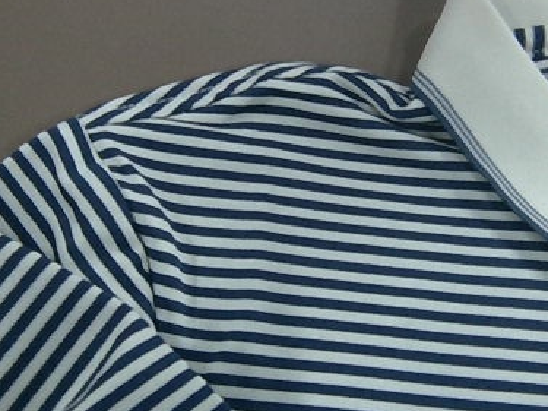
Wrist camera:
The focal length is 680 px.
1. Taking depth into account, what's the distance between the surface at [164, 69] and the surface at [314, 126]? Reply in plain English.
It's about 0.054m.
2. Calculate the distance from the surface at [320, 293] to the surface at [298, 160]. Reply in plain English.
Somewhere around 0.043m.
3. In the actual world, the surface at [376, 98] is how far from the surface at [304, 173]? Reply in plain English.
It's about 0.034m.
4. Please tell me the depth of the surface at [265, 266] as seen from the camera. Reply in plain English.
I'd say 0.203m.
